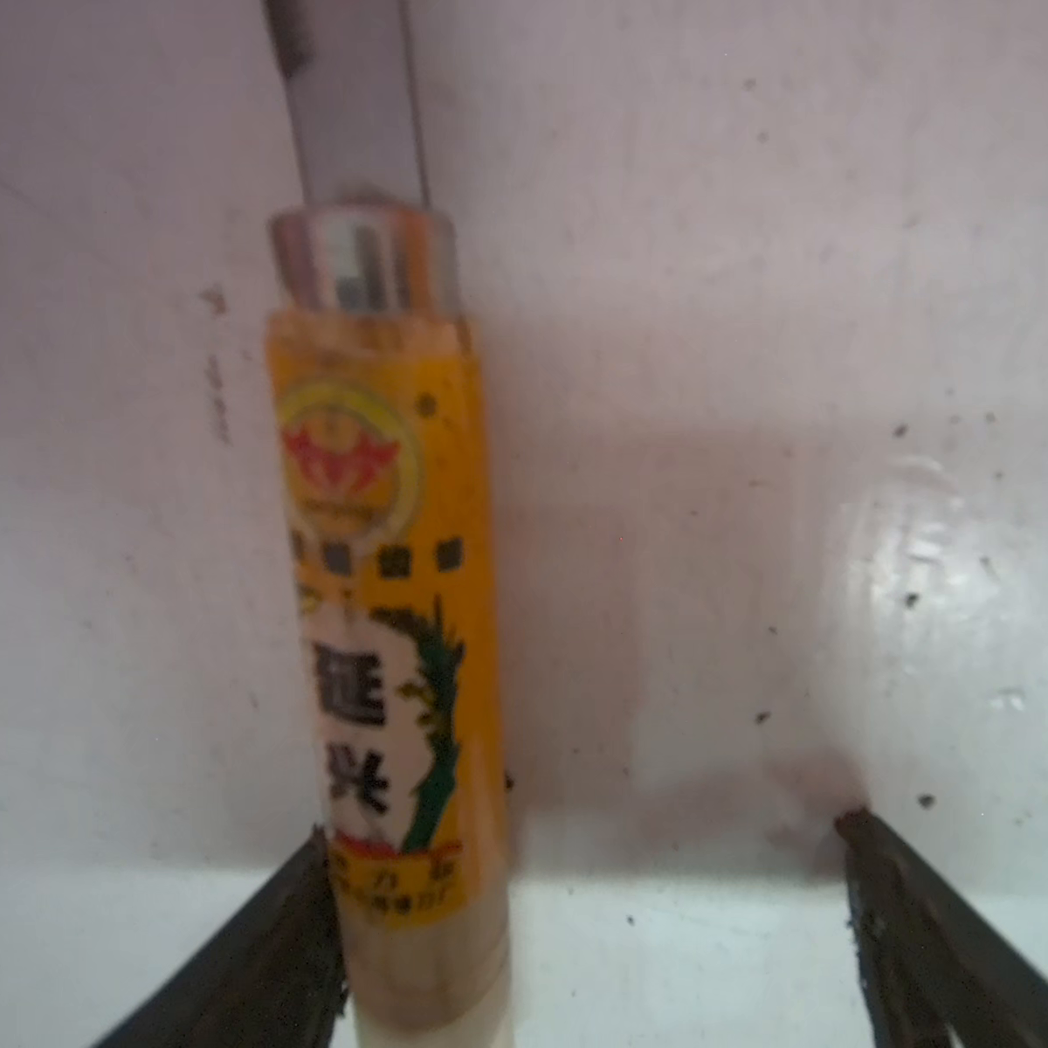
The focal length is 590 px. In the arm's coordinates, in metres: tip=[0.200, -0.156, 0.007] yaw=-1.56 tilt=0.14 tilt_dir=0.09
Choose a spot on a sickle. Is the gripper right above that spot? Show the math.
Sickle: pixel (391, 591)
Going straight down, the gripper lands at: (595, 842)
Offset right in the picture: about -0.022 m
Offset up in the picture: about 0.051 m
Picture right, in the arm's axes = (cos(yaw), sin(yaw)) = (cos(-1.56), sin(-1.56)) = (0.011, -1.000)
Picture up, in the arm's axes = (-sin(yaw), cos(yaw)) = (1.000, 0.011)
Move = offset right * picture right + offset up * picture up = -0.022 * (0.011, -1.000) + 0.051 * (1.000, 0.011) = (0.051, 0.023) m
New position = tip + move = (0.200, -0.156) + (0.051, 0.023) = (0.251, -0.133) m
Length of the move = sqrt(0.051^2 + 0.023^2) = 0.056 m
Lined up (within 0.02 m)? 0.056 >= 0.02, so no
